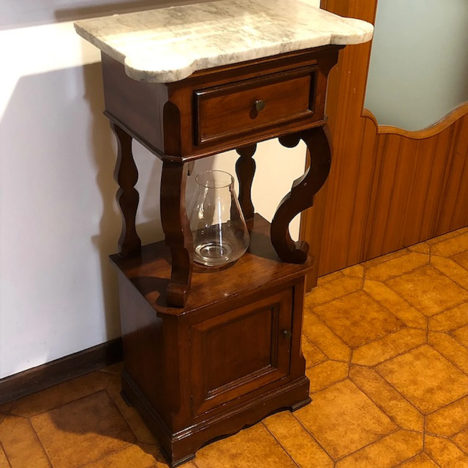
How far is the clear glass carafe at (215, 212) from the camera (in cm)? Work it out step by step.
Edge pixels: (212, 170), (223, 266)
True size ≈ 26.4 cm
Size in the image = √((223 - 212)² + (266 - 170)²) = 97 px
Focal length ≈ 660 px
Depth = focal length × true size / size in the image = 660 × 26.4 / 97 = 179.6 cm
